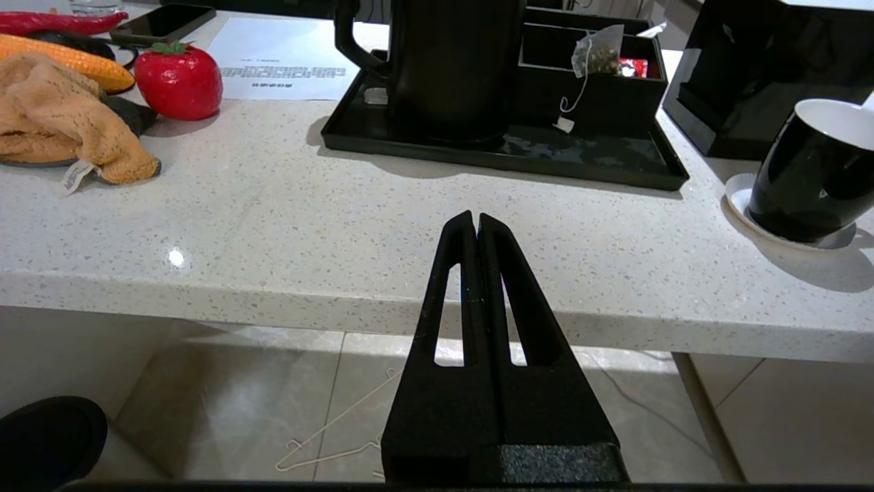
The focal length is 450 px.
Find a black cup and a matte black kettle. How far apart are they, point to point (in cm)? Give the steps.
Black cup: at (812, 178), depth ≈ 34.5 cm
Matte black kettle: at (450, 61), depth ≈ 40.4 cm
Offset in the image plane ≈ 30.5 cm
Depth offset = 40.4 - 34.5 = 5.9 cm
Distance = sqrt(offset in the image plane^2 + depth offset^2) = sqrt(30.5^2 + 5.9^2) = 31.1 cm
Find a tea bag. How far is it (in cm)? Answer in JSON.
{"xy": [599, 54], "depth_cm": 45.9}
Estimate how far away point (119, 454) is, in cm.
74.8
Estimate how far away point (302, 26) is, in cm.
69.2
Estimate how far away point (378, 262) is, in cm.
32.1
